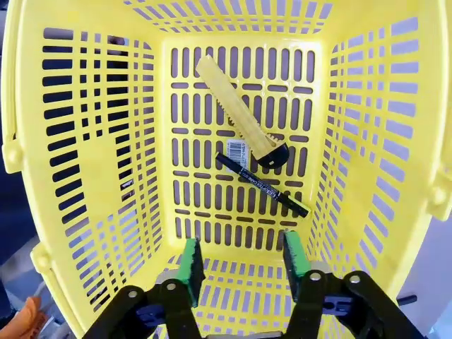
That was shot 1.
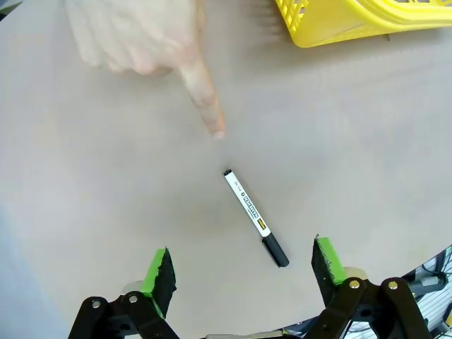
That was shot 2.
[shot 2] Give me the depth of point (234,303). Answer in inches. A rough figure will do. approximately 12 inches
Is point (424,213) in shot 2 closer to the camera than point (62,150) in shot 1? no
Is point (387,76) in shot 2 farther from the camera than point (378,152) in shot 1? yes
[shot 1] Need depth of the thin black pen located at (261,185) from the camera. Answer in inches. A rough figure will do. approximately 11 inches
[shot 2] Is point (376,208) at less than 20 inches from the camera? yes
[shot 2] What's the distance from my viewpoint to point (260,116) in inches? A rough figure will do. approximately 11 inches
